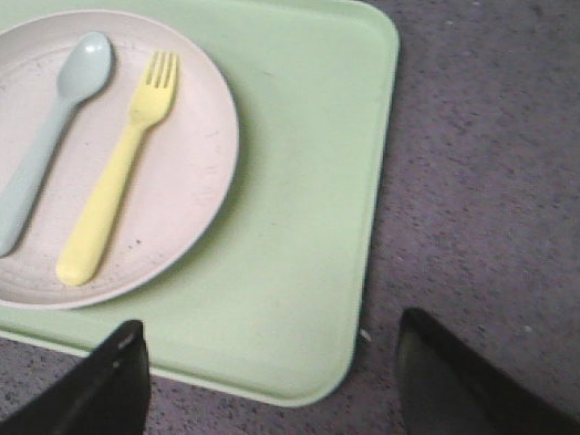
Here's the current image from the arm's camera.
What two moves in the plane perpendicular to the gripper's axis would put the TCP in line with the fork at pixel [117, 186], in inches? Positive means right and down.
-3.8, 1.3
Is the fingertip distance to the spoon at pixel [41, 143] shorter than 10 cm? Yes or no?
No.
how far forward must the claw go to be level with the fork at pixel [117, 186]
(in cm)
21.3
